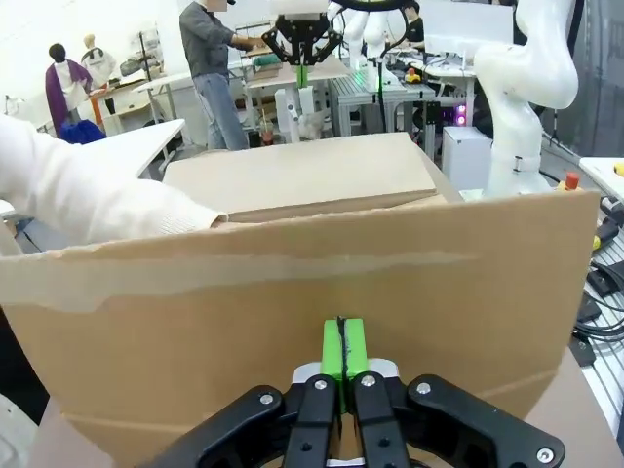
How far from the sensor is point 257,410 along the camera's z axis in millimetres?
92

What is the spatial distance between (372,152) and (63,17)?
16.548ft

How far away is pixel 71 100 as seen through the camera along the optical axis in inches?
125.33

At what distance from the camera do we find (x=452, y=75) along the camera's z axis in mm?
1903

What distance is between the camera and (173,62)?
327.2 cm

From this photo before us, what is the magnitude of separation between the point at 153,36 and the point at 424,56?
11.674 ft

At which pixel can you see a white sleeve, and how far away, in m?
(87,194), 0.336 m

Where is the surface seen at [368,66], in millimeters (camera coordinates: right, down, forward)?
(398, -1201, 2252)

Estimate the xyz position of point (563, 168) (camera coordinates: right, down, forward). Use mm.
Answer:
(2415, -675, 2737)

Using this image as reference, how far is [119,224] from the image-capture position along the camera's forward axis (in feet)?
1.111

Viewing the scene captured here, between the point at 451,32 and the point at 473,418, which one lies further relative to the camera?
the point at 451,32

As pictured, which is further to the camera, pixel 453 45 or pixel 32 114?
pixel 32 114

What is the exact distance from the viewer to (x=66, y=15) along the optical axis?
310.3cm

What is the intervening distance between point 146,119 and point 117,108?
491mm

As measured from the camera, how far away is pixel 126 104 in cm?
329.6

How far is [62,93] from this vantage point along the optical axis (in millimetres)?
3012

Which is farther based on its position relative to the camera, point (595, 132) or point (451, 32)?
point (595, 132)

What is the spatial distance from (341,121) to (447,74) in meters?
0.735
